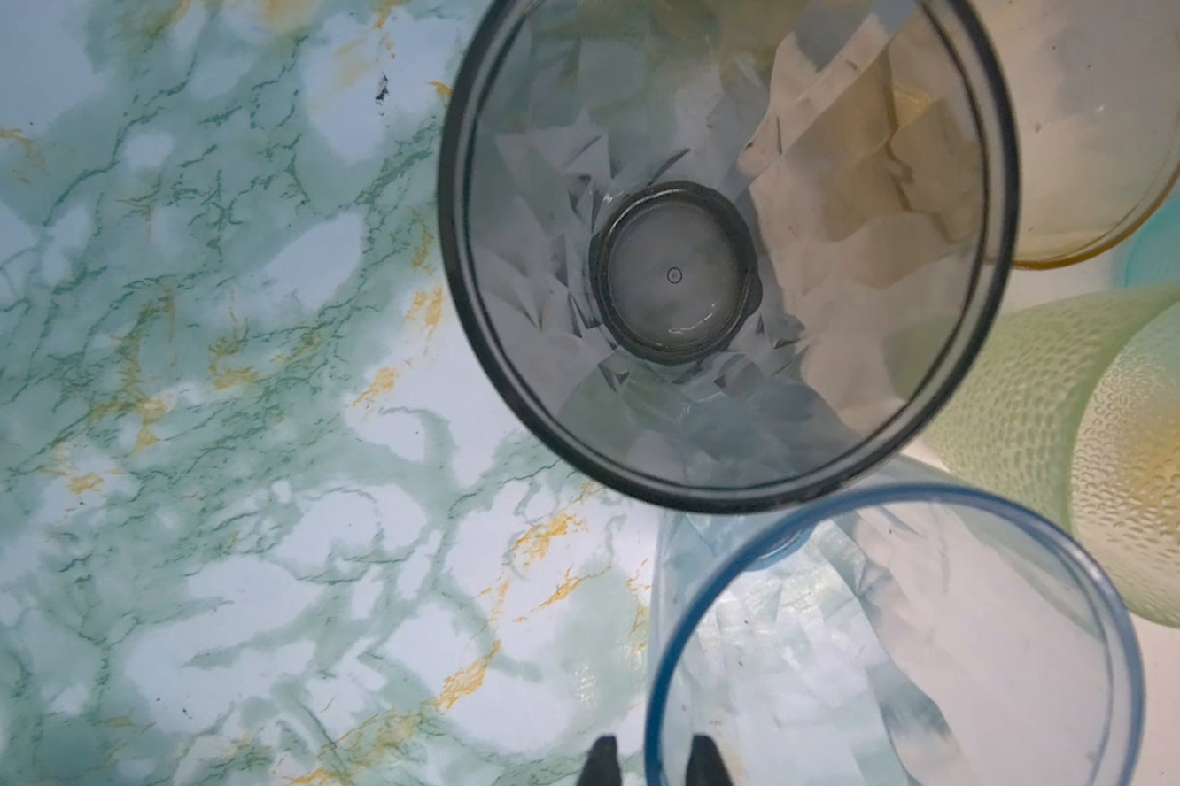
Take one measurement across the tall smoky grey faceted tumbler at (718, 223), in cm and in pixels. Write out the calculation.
Real size ≈ 8.2 cm
Edge pixels: (440, 223), (1016, 223)
Apparent size = 1016 − 440 = 576 px
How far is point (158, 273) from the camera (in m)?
0.218
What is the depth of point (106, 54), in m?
0.206
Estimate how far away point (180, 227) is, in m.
0.215
